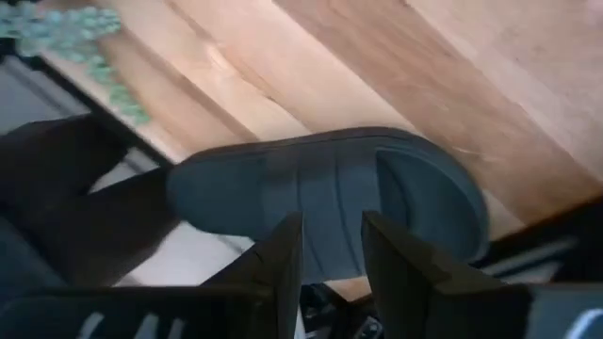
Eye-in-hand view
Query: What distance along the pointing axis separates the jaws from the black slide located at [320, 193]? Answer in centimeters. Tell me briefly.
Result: That'd be 6.8 cm.
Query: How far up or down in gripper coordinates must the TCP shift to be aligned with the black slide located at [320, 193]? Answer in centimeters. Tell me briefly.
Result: Move the gripper 2.1 cm down.
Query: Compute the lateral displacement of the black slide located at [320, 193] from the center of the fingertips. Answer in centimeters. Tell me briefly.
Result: Should be 0.3 cm left.
